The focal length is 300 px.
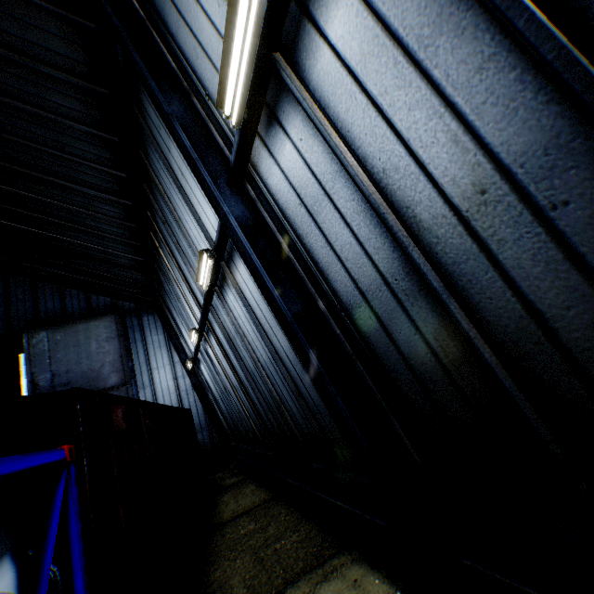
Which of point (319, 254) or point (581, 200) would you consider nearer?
point (581, 200)

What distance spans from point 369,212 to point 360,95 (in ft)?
3.21

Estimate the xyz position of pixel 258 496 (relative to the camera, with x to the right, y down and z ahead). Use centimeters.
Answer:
(-127, 658, 981)

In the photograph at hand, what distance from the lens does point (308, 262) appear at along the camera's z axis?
4090mm

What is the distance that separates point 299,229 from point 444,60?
232 cm

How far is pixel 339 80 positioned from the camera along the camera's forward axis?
8.59 feet

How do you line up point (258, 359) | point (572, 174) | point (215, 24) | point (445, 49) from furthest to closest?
point (258, 359)
point (215, 24)
point (445, 49)
point (572, 174)

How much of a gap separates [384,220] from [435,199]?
0.46 meters

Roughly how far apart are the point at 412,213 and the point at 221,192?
301cm

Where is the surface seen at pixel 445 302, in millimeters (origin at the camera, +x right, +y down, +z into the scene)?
(1251, 43, 2510)

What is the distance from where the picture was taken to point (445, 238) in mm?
2395

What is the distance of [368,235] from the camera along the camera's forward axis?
3.04 metres

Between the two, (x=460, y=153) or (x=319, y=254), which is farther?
(x=319, y=254)

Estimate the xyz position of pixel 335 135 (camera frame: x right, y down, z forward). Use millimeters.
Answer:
(371, -1561, 2863)

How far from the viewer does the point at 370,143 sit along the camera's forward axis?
2609 mm

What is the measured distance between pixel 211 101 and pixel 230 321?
5281 millimetres

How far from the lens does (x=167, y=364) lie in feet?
60.5

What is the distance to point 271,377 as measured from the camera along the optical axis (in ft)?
24.0

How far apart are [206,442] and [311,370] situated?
16.6 m

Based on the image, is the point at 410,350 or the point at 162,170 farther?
the point at 162,170

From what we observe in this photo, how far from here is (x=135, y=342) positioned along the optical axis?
18.3 m

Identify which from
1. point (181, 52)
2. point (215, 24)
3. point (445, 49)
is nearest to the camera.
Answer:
point (445, 49)

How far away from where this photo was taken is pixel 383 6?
2107 mm
